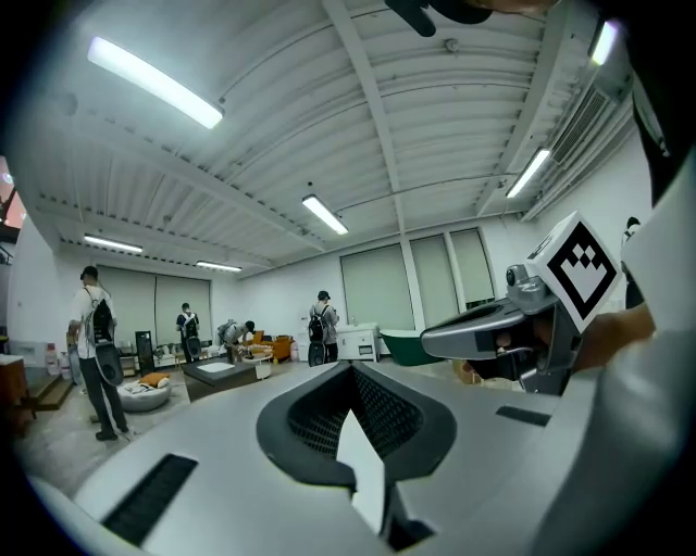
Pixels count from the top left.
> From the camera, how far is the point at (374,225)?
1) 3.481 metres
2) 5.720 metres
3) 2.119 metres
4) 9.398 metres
1
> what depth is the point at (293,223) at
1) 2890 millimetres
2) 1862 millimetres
1
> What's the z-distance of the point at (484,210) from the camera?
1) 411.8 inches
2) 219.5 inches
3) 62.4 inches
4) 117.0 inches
4
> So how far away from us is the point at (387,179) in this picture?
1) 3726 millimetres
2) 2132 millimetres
2
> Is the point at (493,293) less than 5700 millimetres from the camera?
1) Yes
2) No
1
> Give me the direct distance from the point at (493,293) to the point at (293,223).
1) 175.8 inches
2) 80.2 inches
1
